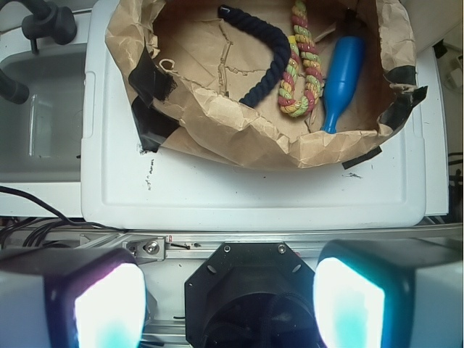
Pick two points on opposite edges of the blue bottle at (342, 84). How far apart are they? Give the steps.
True span ~ 3.2 cm
Edges: (326, 80), (355, 88)
Span in pixels = sqrt((355 - 326)**2 + (88 - 80)**2) = 30 px
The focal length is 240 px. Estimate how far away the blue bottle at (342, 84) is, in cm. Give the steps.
Distance from the camera = focal length * true span / span in pixels = 240 * 3.2 / 30 = 25.6 cm
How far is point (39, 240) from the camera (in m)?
0.28
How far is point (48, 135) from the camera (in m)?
0.29
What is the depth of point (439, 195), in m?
0.27
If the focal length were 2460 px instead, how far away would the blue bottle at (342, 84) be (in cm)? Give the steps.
Distance from the camera = focal length * true span / span in pixels = 2460 * 3.2 / 30 = 262.4 cm
